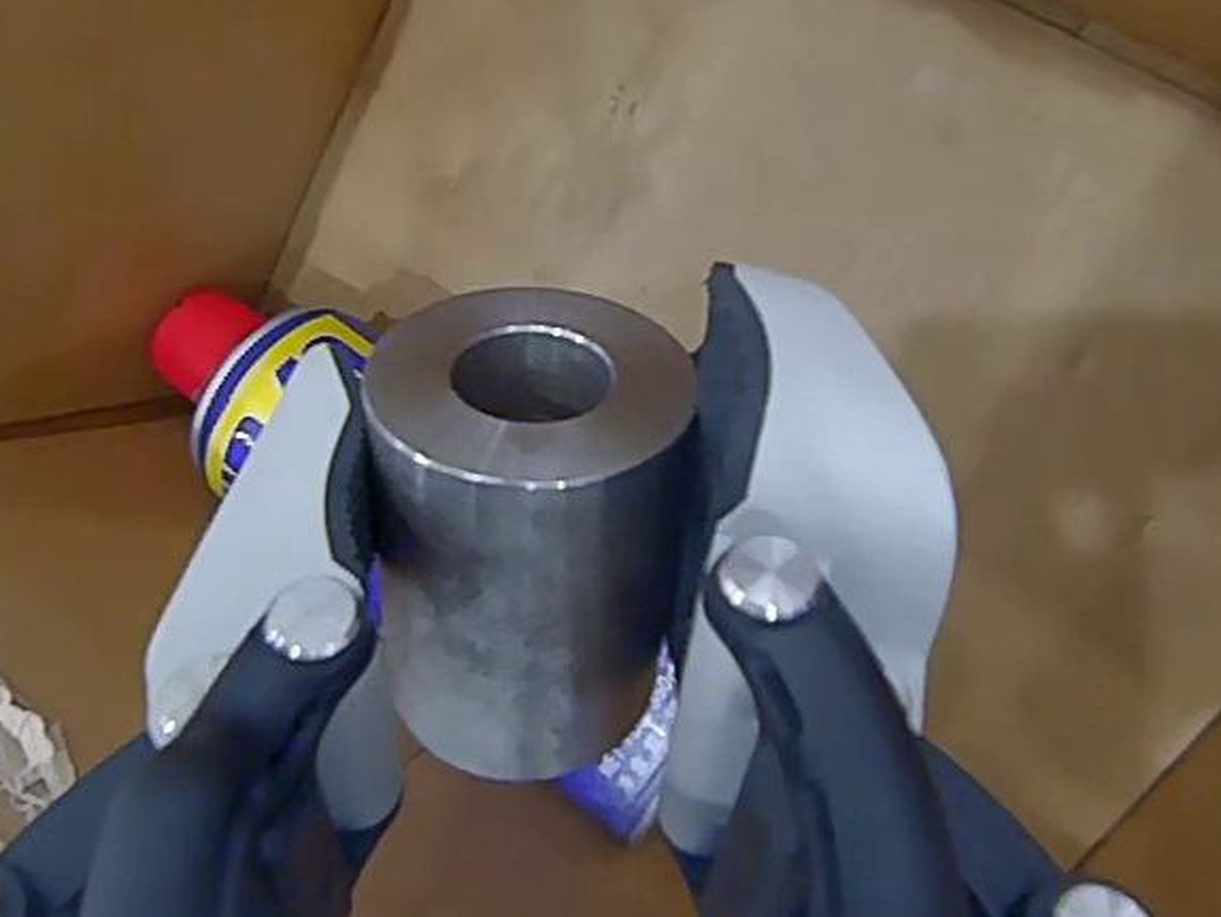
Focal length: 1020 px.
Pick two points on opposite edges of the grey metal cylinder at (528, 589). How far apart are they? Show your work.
Physical size ≈ 5.9 cm
Edges: (528, 290), (528, 779)
Size in the image = 779 - 290 = 489 px
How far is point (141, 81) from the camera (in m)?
0.250
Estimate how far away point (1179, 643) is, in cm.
23.0
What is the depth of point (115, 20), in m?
0.234
